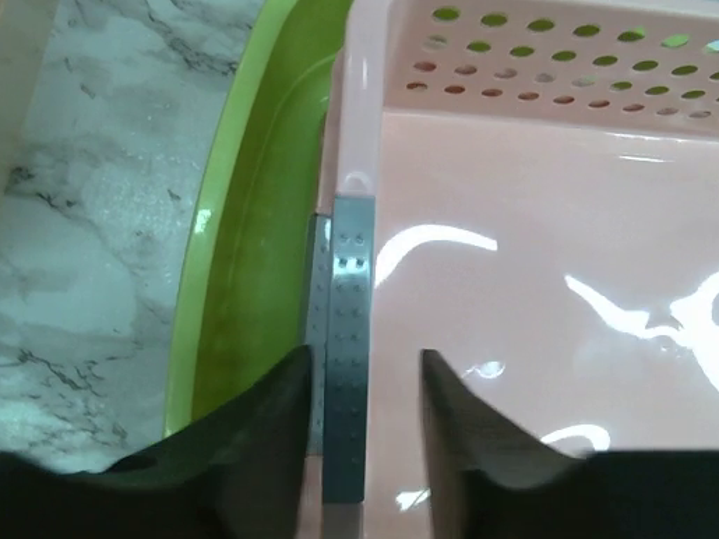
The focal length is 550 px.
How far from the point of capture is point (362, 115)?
14.1cm

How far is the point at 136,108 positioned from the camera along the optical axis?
0.245 m

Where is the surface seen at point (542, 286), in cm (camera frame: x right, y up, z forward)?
(8.3, -0.8, 24.3)

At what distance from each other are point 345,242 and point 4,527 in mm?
99

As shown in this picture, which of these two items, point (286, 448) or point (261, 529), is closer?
point (261, 529)

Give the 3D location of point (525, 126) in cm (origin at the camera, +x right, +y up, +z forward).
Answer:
(7.4, 6.3, 24.1)

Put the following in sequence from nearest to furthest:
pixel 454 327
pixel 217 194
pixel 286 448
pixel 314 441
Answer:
pixel 286 448
pixel 314 441
pixel 217 194
pixel 454 327

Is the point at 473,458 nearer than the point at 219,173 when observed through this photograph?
Yes

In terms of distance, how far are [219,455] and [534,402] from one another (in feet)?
0.626

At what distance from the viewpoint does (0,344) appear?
228mm

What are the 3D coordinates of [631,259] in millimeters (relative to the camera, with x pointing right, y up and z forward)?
(128, 5, 250)

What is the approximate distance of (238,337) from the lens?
9.73 inches

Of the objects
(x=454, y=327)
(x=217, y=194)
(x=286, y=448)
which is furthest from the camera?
(x=454, y=327)

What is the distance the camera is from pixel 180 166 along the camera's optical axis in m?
0.250

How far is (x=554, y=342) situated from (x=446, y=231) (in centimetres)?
7.2

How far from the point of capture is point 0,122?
0.720 ft

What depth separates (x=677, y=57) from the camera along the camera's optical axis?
19.0 cm

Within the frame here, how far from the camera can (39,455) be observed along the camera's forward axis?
0.757ft

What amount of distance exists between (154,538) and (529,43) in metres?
0.184

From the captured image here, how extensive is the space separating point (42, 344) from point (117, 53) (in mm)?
127

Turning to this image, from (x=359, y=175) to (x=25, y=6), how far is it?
175mm

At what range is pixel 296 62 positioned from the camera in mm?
229

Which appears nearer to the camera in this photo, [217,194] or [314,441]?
[314,441]
